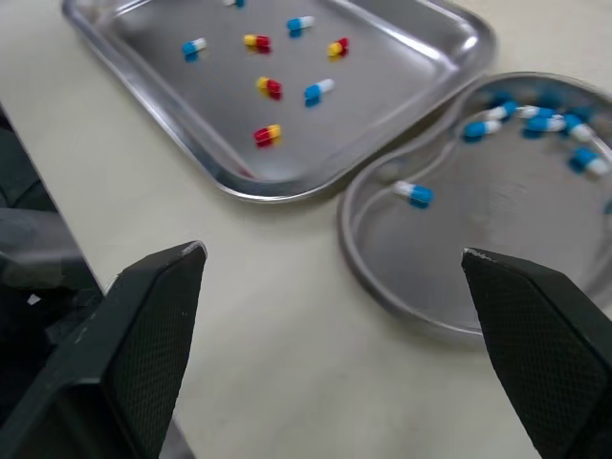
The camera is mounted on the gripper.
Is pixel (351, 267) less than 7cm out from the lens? no
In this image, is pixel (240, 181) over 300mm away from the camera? no
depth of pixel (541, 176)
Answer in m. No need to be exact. 0.21m
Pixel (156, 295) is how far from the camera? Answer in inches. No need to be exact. 3in
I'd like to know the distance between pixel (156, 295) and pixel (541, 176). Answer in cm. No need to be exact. 22cm
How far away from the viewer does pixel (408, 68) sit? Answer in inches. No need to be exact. 11in
